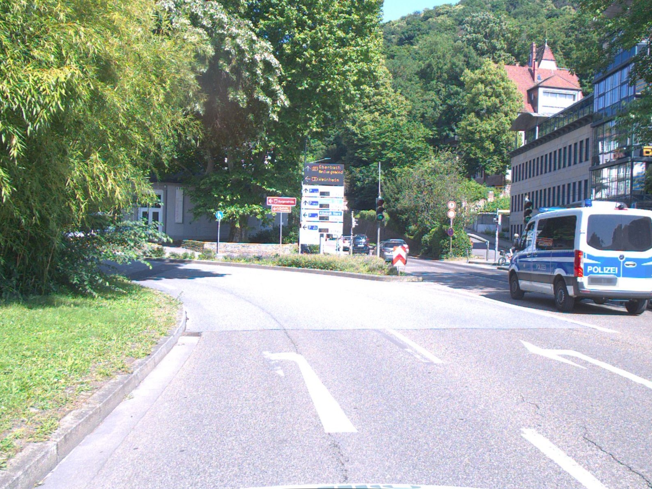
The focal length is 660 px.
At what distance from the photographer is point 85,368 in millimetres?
6590

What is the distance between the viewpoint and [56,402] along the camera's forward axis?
5449 mm

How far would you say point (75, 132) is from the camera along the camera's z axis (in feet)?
36.2

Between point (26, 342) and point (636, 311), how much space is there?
43.9 ft

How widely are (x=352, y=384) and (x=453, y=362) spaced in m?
1.80

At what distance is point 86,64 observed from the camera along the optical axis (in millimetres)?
10293

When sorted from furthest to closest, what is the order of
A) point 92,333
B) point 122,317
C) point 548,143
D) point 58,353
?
point 548,143, point 122,317, point 92,333, point 58,353

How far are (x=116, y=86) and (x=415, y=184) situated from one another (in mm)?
48058

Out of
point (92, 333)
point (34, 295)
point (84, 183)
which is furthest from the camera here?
point (34, 295)

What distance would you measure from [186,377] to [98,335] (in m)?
1.99

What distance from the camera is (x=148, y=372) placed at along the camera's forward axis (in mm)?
7311

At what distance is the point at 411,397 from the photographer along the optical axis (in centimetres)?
642

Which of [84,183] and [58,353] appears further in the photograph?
[84,183]

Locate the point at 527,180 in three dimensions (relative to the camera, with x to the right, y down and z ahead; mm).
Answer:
(22204, -6759, 72180)

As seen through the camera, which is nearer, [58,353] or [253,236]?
[58,353]

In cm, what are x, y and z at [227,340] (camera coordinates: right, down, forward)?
(-147, 137, 986)

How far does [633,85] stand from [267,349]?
16.9 metres

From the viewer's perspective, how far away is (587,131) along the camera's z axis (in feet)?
181

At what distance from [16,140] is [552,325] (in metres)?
9.28

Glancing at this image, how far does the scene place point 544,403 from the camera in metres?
6.21

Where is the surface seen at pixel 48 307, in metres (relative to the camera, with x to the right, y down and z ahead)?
(-4.89, 1.06, 11.67)

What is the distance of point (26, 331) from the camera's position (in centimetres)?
865

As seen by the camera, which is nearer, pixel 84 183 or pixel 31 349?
pixel 31 349
